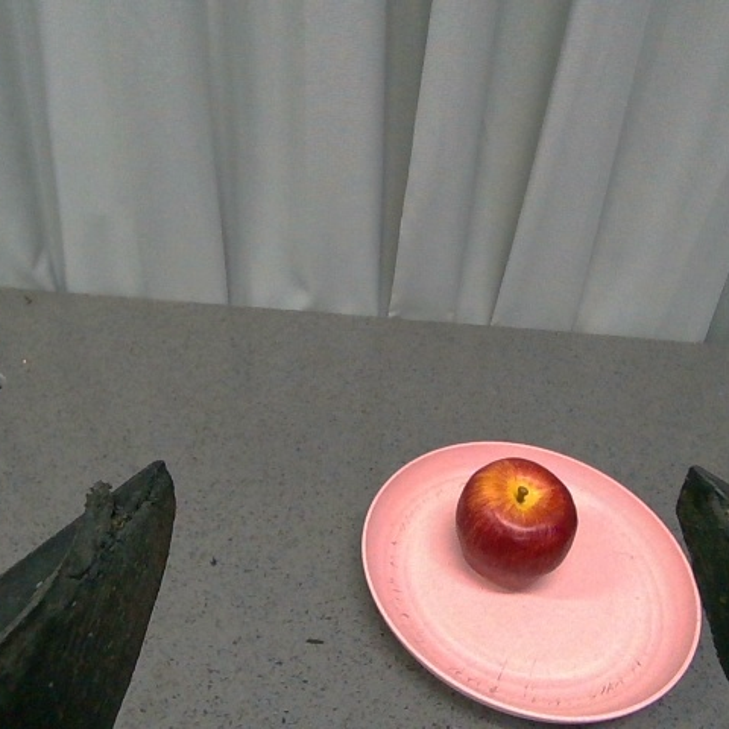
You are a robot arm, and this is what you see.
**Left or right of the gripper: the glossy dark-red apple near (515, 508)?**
Right.

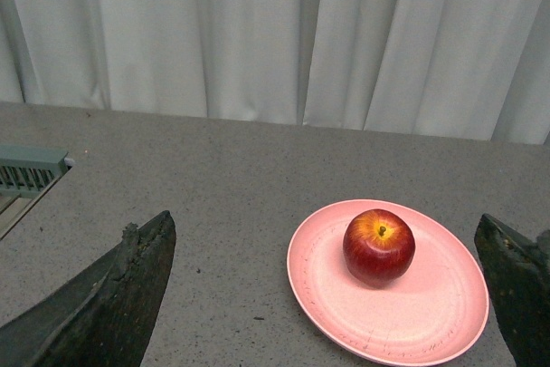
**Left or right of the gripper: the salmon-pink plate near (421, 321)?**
Right.

